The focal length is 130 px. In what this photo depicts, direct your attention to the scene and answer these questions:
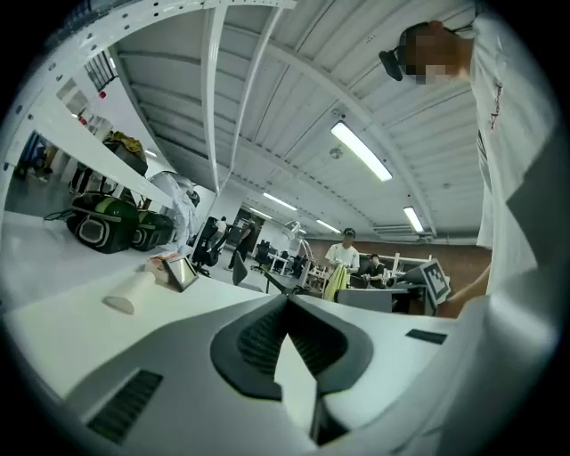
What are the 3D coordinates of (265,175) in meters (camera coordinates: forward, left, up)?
(3.731, 0.551, 1.453)

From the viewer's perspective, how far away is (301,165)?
2.847 m

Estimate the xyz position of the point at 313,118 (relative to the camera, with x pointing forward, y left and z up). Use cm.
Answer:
(169.0, -42.0, 159.6)

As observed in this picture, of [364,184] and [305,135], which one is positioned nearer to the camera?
[305,135]

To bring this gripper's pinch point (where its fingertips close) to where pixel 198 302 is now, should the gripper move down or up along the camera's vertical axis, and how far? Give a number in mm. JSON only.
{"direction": "down", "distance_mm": 172}

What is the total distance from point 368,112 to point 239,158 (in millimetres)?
3094

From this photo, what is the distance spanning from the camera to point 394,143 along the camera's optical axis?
4.629 ft

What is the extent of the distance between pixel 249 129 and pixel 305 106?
123.4 centimetres

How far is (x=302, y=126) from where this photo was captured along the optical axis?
6.160 ft

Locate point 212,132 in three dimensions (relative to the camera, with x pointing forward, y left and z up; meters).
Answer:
(0.591, 0.391, 0.503)

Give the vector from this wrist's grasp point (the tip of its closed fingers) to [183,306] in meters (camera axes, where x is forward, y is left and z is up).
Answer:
(0.158, 0.268, -0.157)

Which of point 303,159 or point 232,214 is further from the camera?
point 232,214

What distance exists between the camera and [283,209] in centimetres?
467.1

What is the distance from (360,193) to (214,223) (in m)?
3.534

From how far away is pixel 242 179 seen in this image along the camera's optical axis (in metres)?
4.387

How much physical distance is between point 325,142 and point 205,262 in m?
2.922

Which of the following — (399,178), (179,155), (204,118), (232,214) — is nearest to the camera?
(204,118)

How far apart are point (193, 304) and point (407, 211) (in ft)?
11.358

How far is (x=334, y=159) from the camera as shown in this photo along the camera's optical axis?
2348 mm

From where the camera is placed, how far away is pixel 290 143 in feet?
7.670

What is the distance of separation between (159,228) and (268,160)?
8.417 feet

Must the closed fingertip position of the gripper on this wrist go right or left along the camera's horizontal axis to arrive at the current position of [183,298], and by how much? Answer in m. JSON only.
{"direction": "left", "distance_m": 0.294}

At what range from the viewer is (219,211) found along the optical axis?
430.5 centimetres

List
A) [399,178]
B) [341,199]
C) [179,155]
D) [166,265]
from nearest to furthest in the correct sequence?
[166,265] → [179,155] → [399,178] → [341,199]

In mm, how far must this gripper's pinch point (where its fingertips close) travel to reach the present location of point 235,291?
526

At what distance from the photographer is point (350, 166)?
232.8 cm

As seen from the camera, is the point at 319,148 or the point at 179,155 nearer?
the point at 179,155
